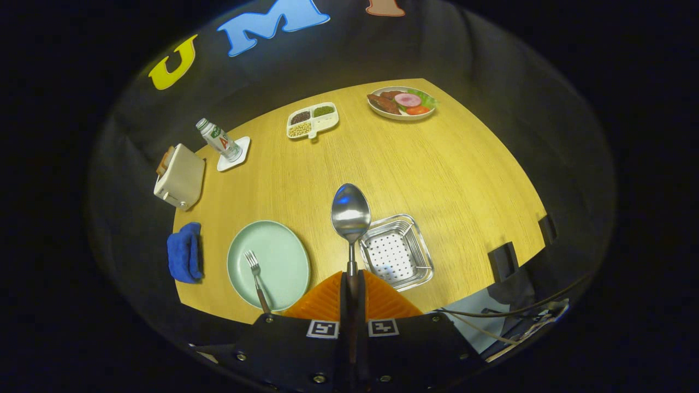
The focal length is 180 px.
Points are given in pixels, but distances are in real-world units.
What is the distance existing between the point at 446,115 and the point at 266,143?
513 millimetres

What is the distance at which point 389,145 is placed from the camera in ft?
1.195

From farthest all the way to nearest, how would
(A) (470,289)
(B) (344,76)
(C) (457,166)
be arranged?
(B) (344,76) > (C) (457,166) > (A) (470,289)

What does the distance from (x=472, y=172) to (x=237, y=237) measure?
0.530 metres

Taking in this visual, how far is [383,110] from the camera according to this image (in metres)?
0.399

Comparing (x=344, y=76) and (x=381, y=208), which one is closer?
(x=381, y=208)

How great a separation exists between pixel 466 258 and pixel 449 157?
246 mm

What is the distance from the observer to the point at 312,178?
34.8 cm

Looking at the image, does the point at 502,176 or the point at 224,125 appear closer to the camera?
the point at 502,176

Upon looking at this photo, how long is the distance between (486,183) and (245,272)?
559 millimetres

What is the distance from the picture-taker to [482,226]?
10.87 inches

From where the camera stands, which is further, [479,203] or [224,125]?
[224,125]

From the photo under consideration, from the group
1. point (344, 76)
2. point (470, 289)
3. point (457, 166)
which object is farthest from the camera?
point (344, 76)

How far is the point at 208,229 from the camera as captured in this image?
0.342m

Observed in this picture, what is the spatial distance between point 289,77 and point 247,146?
34.0cm

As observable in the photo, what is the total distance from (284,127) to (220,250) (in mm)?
424

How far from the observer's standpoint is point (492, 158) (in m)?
0.329

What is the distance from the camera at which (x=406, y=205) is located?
12.21 inches

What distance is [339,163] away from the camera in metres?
0.356

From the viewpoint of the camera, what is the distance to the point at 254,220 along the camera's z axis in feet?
1.078

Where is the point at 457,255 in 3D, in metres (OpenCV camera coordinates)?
(0.187, 0.118, 0.264)

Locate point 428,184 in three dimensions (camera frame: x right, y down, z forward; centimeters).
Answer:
(14.4, -3.2, 32.1)

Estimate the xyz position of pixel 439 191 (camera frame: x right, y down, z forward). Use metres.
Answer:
(0.164, -0.016, 0.313)
